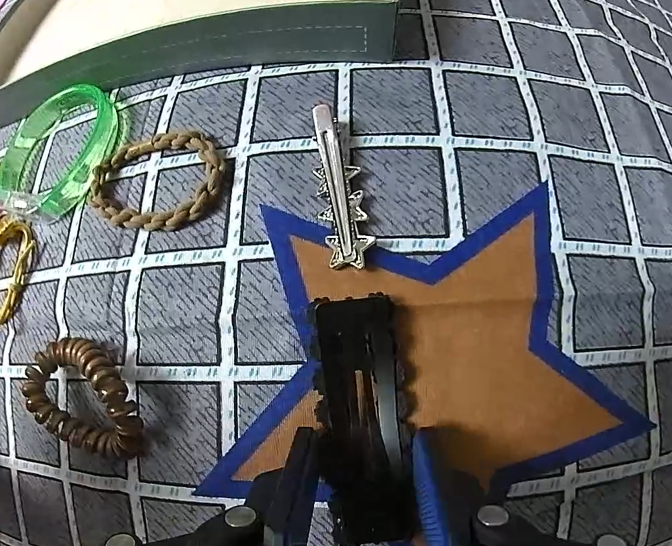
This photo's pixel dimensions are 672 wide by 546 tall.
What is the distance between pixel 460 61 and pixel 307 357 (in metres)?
0.14

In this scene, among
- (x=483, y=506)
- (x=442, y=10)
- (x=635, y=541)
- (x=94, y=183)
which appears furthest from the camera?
(x=442, y=10)

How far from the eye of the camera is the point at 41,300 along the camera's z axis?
14.4 cm

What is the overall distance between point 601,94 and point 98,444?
0.859 ft

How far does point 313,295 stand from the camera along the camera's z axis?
134mm

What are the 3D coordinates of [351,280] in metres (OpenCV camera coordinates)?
(0.005, 0.003, 0.135)

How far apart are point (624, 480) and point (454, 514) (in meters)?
0.10

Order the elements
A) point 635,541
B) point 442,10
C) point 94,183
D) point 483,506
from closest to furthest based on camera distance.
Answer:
point 483,506 → point 635,541 → point 94,183 → point 442,10

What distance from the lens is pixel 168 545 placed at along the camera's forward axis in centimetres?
6.3

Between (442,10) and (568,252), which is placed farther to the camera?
(442,10)

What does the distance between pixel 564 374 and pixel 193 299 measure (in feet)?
0.44

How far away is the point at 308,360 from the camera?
5.07 inches

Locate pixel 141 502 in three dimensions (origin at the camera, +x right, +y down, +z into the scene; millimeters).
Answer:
(-74, 81, 119)

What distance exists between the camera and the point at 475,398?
12.0 centimetres

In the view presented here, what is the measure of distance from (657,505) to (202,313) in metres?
0.19

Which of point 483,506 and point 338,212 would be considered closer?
point 483,506

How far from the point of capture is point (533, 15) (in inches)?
6.60

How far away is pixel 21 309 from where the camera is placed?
0.14m

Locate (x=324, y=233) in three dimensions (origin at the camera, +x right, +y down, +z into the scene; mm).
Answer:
(-4, -14, 141)

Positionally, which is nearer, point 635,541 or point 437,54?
point 635,541

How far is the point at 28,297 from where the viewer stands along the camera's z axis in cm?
14.5

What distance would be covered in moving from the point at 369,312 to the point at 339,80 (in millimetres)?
101

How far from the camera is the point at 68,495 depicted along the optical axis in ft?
0.40
